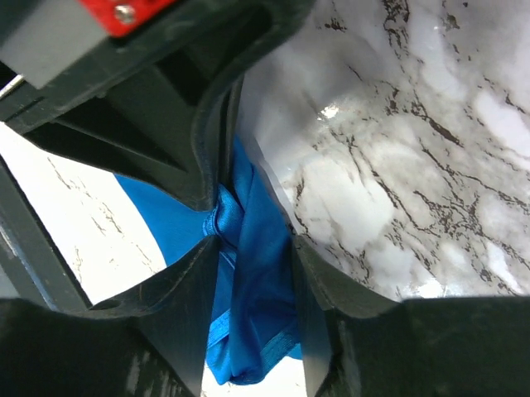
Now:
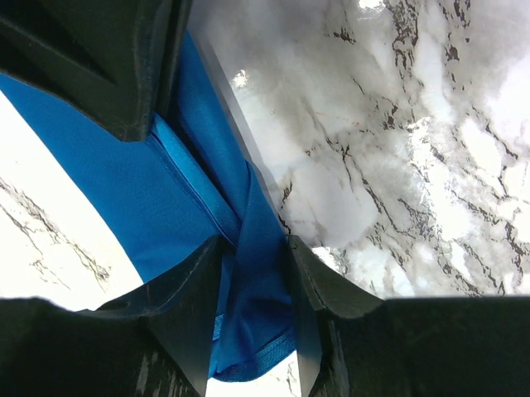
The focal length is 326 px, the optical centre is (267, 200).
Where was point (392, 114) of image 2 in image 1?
[393, 98]
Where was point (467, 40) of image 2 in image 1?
[465, 4]
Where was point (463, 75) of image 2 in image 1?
[467, 44]
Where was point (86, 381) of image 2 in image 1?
on the gripper
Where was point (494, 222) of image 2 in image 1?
out of view
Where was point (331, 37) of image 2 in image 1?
[323, 29]
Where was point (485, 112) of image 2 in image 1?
[501, 81]
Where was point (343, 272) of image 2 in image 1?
[365, 276]
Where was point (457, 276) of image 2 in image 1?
[500, 285]
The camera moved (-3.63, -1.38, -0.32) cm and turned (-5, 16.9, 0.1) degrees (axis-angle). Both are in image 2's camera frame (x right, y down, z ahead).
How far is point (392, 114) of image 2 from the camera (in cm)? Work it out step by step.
Match in image 1: (393, 98)
Lens distortion: small
Corrected for the turn = (393, 98) rotated by (5, -16.9, -0.1) degrees = (293, 73)
Disparity in x = 293 - 392 = -99 px
Pixels from centre = 293 - 267 = 26 px
Depth = (focal length · move right - pixels from centre · move ahead) / disparity = (326 · (-3.63) - 26 · (-0.32)) / (-99) = (-1183.38 - (-8.32)) / (-99) = -1175.06 / (-99) = 11.9 cm
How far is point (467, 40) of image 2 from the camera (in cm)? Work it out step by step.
Match in image 1: (465, 4)
Lens distortion: small
Corrected for the turn = (465, 4) rotated by (5, -16.9, -0.1) degrees = (357, -10)
Disparity in x = 357 - 467 = -110 px
Pixels from centre = 357 - 267 = 90 px
Depth = (focal length · move right - pixels from centre · move ahead) / disparity = (326 · (-3.63) - 90 · (-0.32)) / (-110) = (-1183.38 - (-28.8)) / (-110) = -1154.58 / (-110) = 10.5 cm
